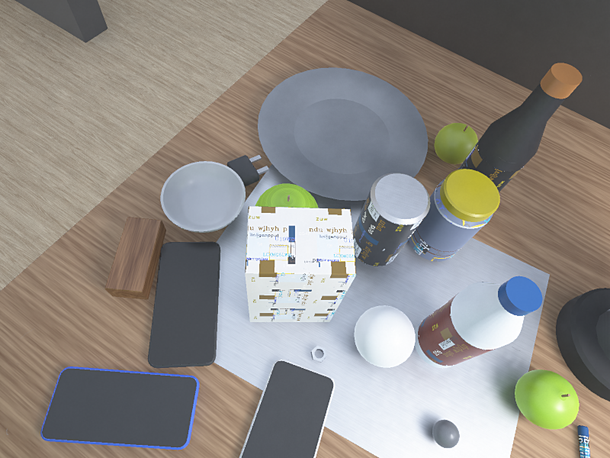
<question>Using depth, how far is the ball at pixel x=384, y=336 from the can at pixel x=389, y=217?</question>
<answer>Approx. 12.3 cm.</answer>
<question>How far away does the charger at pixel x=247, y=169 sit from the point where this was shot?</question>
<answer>Approx. 55.2 cm.</answer>
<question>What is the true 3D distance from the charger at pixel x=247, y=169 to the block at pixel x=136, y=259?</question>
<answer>Approx. 18.6 cm.</answer>
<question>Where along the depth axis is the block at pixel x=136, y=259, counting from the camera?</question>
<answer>Approx. 46.7 cm.</answer>
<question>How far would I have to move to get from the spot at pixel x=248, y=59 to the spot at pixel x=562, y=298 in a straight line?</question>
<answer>Approx. 180.3 cm.</answer>
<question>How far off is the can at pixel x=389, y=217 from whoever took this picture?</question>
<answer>Approx. 41.7 cm.</answer>
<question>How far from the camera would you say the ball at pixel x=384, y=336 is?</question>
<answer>Approx. 41.5 cm.</answer>
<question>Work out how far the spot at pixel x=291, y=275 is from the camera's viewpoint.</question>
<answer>Approx. 34.2 cm.</answer>
